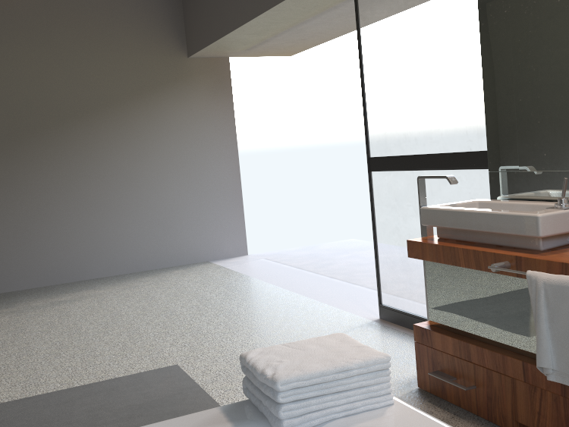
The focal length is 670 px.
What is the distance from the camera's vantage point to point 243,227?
7953mm

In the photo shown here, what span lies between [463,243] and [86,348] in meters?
2.73

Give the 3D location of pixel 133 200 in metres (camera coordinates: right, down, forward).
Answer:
(-1.65, -0.14, 7.43)

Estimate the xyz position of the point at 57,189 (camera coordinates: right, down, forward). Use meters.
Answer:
(-2.36, -0.25, 7.11)

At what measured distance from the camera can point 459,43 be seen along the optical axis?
5760 millimetres

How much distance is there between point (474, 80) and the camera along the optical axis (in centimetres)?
567

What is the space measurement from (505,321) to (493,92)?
3.67ft

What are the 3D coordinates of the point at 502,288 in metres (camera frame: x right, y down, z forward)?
(0.86, 0.30, 2.61)

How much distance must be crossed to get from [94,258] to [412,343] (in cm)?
441

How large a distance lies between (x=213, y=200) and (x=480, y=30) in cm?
501

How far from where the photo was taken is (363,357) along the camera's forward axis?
1.67 metres

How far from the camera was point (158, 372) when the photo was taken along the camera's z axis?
12.5 feet

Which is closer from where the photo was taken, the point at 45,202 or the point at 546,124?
the point at 546,124

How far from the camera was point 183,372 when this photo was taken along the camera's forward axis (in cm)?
377

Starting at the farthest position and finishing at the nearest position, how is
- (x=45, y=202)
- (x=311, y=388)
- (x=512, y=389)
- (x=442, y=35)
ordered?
(x=45, y=202) → (x=442, y=35) → (x=512, y=389) → (x=311, y=388)

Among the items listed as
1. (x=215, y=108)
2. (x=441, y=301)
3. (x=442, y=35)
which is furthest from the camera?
(x=215, y=108)

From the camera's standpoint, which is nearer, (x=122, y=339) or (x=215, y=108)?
(x=122, y=339)

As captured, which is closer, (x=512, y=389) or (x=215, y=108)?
(x=512, y=389)

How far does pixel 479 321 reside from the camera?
9.07 ft

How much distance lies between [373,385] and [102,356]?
9.71 ft

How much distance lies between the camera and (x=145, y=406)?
10.8ft

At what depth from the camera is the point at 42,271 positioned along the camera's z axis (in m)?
7.09

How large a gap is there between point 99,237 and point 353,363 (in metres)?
6.06
